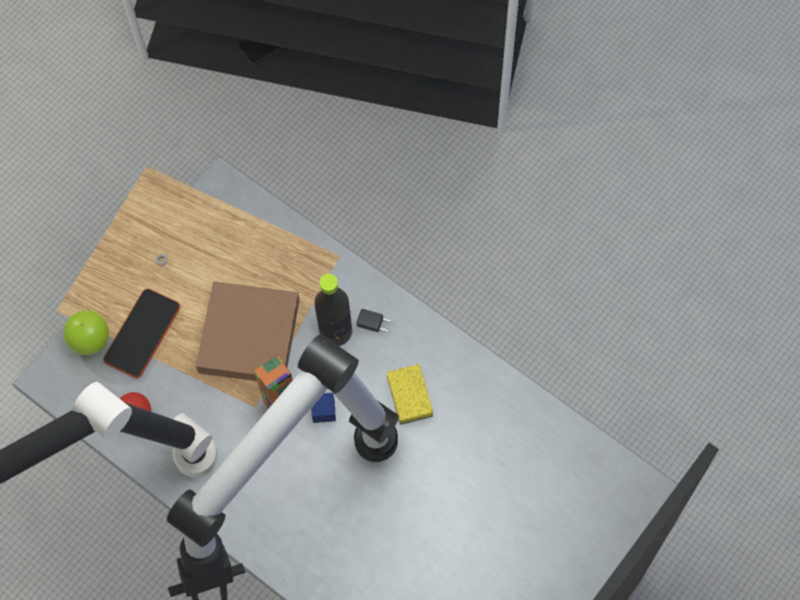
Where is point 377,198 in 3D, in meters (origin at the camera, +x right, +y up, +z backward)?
(-0.053, 0.240, -3.840)

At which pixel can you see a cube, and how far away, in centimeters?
[324,409], 281.4 centimeters

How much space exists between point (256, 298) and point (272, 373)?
231 millimetres

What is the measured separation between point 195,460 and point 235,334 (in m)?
0.259

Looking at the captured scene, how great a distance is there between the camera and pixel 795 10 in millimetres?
4013

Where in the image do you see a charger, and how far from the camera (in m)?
[371, 320], 2.898 m

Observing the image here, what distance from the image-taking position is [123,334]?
290.5cm

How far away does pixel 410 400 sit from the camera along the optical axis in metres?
2.833

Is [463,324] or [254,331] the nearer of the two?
[254,331]

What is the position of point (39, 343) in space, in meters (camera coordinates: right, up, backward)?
(-0.826, -0.100, -3.717)

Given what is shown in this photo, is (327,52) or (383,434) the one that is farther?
(327,52)

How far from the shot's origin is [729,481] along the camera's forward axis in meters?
3.574

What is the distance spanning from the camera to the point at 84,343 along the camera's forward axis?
9.325ft

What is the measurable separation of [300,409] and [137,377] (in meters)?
0.704

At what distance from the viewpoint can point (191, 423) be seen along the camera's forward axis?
2.707 m

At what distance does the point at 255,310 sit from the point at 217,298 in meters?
0.073

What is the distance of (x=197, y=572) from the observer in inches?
94.45

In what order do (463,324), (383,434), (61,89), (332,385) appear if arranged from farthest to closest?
(61,89), (463,324), (383,434), (332,385)

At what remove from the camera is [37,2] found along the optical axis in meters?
4.052
